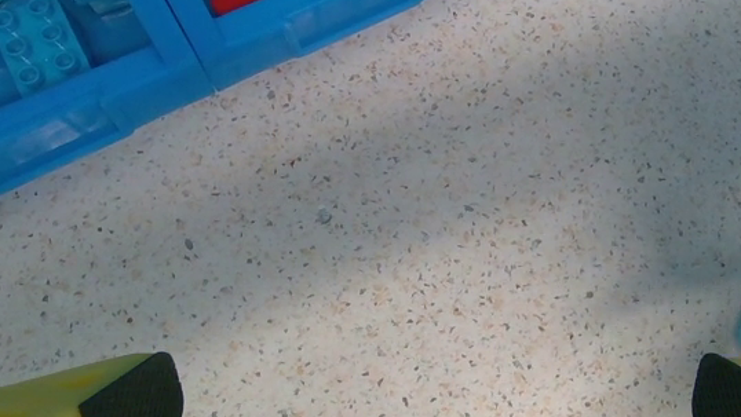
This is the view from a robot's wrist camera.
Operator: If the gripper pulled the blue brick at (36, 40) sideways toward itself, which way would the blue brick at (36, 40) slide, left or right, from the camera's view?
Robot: right
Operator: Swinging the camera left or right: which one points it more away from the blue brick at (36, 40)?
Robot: right
